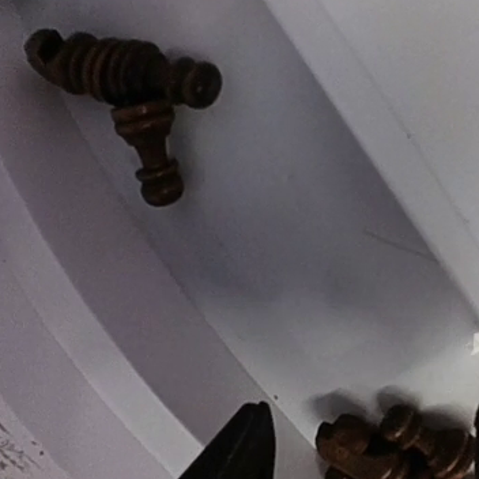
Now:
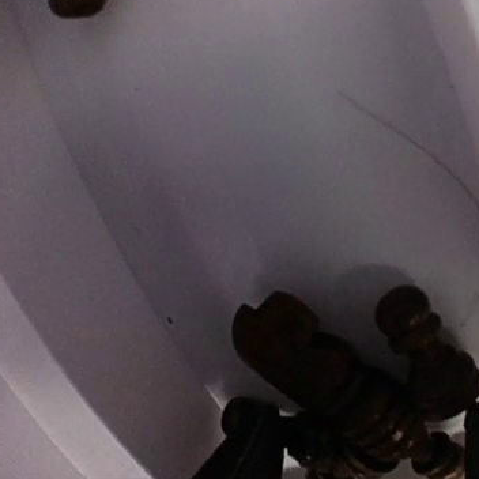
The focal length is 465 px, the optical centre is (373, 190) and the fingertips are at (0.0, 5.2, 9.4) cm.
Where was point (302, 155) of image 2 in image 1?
[349, 276]
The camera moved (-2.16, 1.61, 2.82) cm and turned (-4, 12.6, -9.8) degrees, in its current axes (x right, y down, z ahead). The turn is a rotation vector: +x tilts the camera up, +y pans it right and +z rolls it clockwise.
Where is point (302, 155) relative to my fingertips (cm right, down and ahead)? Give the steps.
Match in image 1: (349, 276)
Lens distortion: small
Corrected for the turn = (349, 276) rotated by (4, -12.6, 9.8) degrees = (233, 231)
Disparity in y = 231 - 155 = 76 px
Pixels from centre = 231 - 190 = 41 px
Depth = (focal length × move down - pixels from centre × move ahead) / disparity = (465 × 1.61 - 41 × 2.82) / 76 = (748.65 - 115.62) / 76 = 633.03 / 76 = 8.3 cm
Right of the camera = (x - centre x) × depth / focal length = (302 - 373) × 8.3 / 465 = -1.3 cm
Down from the camera = (y - centre y) × depth / focal length = (155 - 190) × 8.3 / 465 = -0.6 cm
From the fingertips = (right, down, depth) - fingertips = (-1.3, -0.6, 8.3) - (0.0, 5.2, 9.4) = (-1.3, -5.8, -1.1) cm
Is that point where the fingertips would close? no
